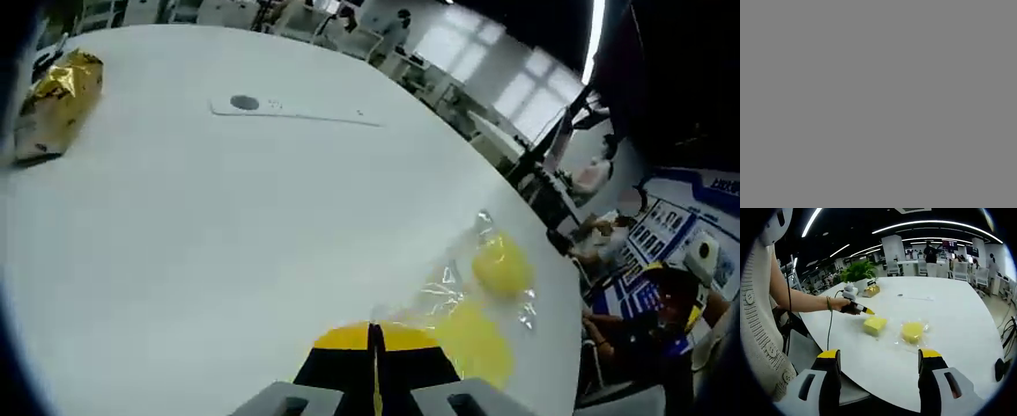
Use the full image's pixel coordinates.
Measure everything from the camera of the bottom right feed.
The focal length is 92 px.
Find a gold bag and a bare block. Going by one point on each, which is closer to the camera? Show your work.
Gold bag: pixel (871, 289), depth ≈ 74.6 cm
Bare block: pixel (874, 325), depth ≈ 38.1 cm
Comparison: 38.1 < 74.6
Closer: bare block
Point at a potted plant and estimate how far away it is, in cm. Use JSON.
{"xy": [857, 272], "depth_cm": 77.7}
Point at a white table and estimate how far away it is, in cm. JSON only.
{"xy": [956, 320], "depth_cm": 31.8}
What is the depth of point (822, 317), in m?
0.656
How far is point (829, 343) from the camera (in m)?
0.393
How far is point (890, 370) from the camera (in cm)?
23.8
